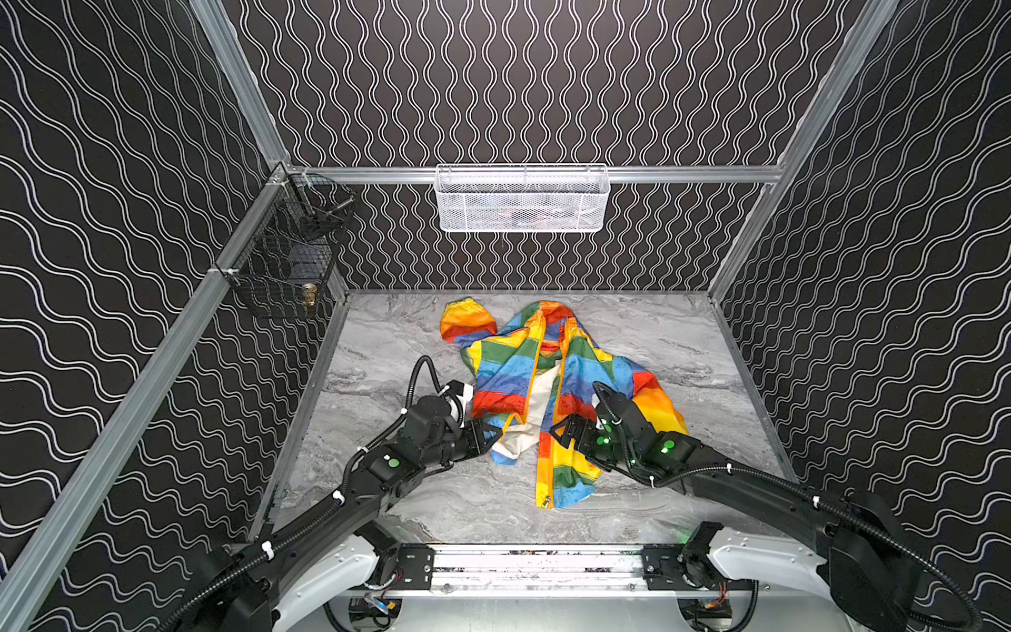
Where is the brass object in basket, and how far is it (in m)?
(309, 287), 0.827 m
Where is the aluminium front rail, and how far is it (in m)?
(493, 572), 0.763 m
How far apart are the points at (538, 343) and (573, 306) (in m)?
0.229
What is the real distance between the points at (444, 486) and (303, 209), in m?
0.760
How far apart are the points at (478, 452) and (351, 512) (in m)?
0.229
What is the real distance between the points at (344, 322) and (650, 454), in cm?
91.7
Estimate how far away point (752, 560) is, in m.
0.569
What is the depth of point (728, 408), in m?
0.968
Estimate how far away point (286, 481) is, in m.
0.878
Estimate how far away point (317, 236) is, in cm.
94.0
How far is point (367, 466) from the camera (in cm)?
58.1
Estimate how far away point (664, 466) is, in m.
0.580
